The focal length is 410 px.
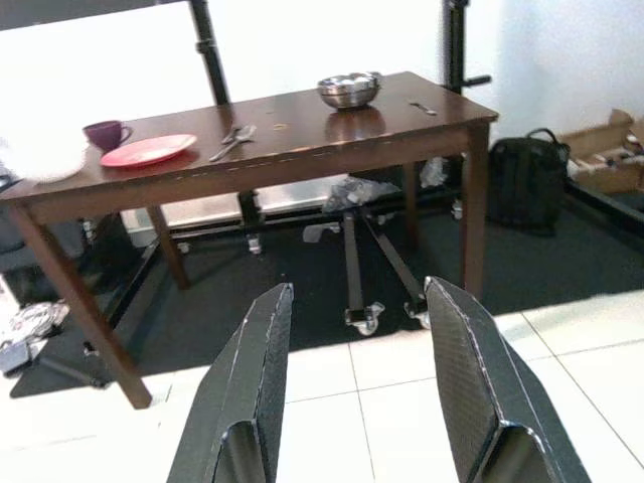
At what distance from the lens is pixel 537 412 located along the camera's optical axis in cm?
6.7

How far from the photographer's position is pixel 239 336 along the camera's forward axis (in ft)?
0.274

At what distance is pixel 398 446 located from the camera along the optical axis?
0.888 m

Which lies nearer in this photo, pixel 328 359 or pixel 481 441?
pixel 481 441

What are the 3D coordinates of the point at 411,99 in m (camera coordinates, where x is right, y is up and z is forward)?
(0.205, 0.335, 0.944)

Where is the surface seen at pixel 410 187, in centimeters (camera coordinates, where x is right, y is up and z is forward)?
(30.3, 18.8, 141.5)

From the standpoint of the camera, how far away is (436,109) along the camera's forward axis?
0.844 m

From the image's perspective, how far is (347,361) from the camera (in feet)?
3.788

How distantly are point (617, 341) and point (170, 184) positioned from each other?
1125mm

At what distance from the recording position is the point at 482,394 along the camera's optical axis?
0.072 metres

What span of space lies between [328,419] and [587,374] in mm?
628

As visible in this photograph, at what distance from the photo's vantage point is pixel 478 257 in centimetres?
90.3

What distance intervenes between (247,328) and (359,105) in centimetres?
92.9

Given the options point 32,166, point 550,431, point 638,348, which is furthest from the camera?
point 638,348

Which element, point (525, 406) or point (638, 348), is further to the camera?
point (638, 348)

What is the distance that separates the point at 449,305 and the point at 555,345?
1.135 meters

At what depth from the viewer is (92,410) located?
116.6cm

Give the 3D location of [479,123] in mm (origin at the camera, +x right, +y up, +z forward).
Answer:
(295, 224, 759)

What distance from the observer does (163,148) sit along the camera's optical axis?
0.851 meters

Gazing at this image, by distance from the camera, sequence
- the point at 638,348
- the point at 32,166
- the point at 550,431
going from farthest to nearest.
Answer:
1. the point at 638,348
2. the point at 32,166
3. the point at 550,431

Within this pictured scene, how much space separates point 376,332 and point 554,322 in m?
0.493

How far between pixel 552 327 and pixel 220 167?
96.0 centimetres

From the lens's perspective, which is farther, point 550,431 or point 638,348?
point 638,348
